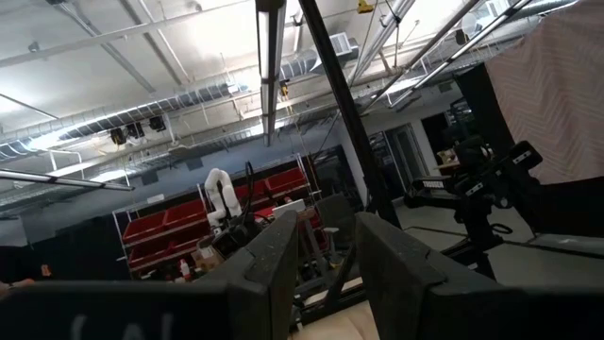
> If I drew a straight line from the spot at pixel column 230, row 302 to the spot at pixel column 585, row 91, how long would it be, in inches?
110.6in
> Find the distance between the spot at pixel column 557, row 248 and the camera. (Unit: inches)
96.7in
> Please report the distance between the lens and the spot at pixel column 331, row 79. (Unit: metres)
0.793m
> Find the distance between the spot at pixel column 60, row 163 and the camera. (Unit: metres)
4.504m
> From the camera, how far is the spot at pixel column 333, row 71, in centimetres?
78.9cm
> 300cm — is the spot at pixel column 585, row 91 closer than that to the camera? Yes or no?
yes
